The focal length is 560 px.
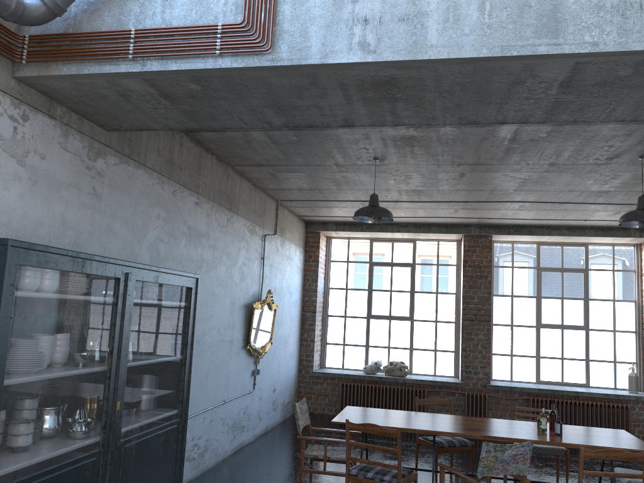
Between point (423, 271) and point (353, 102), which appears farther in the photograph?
point (423, 271)

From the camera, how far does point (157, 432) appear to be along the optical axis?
4493 millimetres

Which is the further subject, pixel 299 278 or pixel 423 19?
pixel 299 278

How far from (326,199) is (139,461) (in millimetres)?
5801

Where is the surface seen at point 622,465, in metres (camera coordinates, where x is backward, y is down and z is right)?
(-8.29, 3.32, 4.46)

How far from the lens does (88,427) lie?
3.61m

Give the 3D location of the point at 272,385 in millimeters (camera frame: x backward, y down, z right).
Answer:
(-9624, 2490, -852)

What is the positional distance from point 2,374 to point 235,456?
207 inches

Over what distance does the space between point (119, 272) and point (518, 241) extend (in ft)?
31.0

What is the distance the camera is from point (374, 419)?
6.00m

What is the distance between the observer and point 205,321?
6.79 m

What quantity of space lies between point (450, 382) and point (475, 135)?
20.7 ft

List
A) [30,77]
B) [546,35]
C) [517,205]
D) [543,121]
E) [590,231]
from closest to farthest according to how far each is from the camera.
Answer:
1. [546,35]
2. [30,77]
3. [543,121]
4. [517,205]
5. [590,231]

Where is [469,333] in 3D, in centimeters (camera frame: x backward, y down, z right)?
(-1083, 178, 286)

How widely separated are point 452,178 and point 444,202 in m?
1.50

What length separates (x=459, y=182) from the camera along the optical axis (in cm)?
770

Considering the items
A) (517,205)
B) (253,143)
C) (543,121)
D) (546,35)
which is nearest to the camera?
(546,35)

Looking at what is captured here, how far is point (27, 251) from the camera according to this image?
3008mm

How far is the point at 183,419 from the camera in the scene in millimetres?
4930

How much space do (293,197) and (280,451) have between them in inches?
156

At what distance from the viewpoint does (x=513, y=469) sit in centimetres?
478

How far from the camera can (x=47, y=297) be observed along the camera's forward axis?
3205 millimetres

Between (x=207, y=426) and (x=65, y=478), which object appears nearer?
(x=65, y=478)
